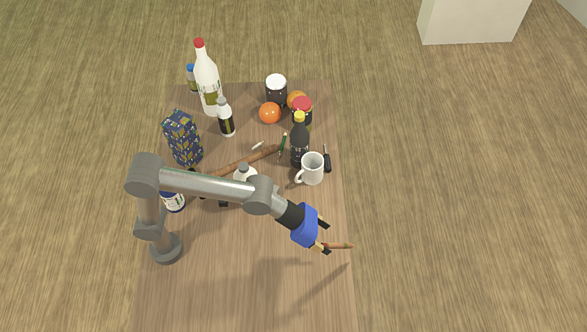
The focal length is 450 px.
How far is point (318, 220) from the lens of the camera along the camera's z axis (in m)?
1.165

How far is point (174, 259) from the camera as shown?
4.035 ft

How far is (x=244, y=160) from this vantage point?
1.412 m

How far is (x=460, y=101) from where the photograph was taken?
2544 millimetres

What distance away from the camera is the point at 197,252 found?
126.6 cm

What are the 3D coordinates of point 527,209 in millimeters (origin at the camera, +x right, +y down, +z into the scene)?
(1123, 211, 2147)

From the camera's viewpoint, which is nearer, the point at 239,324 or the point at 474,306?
the point at 239,324

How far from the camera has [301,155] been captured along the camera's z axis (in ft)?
4.467

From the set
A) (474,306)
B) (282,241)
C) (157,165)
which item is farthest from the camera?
(474,306)

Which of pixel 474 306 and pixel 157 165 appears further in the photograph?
pixel 474 306

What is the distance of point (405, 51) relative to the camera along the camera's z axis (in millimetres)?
2783

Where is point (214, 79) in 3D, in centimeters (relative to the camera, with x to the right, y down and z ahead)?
(-25.0, -27.6, 142.0)

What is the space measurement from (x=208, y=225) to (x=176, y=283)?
19.0 centimetres

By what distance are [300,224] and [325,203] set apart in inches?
11.03

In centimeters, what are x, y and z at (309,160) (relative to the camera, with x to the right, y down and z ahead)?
(5.1, -1.6, 138.8)

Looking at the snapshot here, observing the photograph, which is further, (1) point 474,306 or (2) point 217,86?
(1) point 474,306

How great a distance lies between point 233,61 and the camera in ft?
9.039

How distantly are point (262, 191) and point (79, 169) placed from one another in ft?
5.443

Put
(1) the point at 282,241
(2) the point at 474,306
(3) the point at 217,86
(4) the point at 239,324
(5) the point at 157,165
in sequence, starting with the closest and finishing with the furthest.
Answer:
(5) the point at 157,165 < (4) the point at 239,324 < (1) the point at 282,241 < (3) the point at 217,86 < (2) the point at 474,306

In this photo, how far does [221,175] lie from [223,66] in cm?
149.6

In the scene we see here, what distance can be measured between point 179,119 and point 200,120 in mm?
253

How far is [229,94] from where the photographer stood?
160.7cm

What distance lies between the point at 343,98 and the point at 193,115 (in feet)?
3.993
